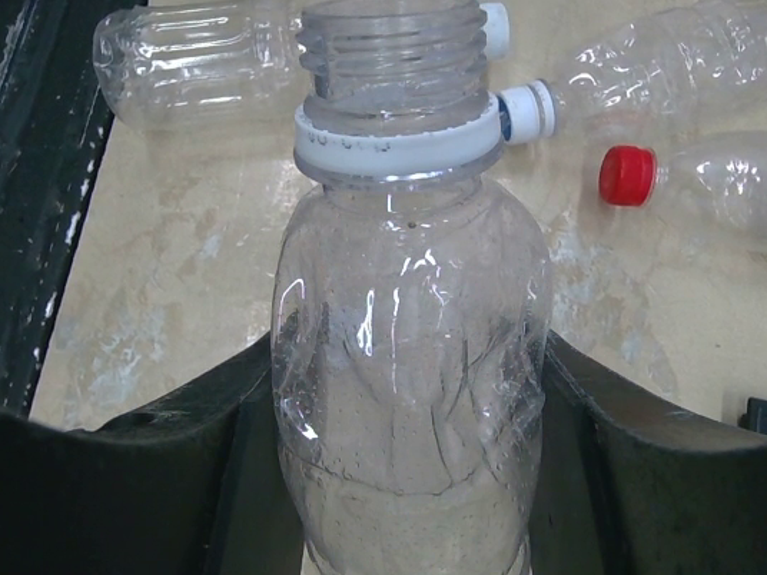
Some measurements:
the red cap at (630,168) width (centimeters): 2.8
estimated depth of the white cap at (528,105) (centimeters): 29.1
depth to the red cap at (630,168) (centimeters): 28.6
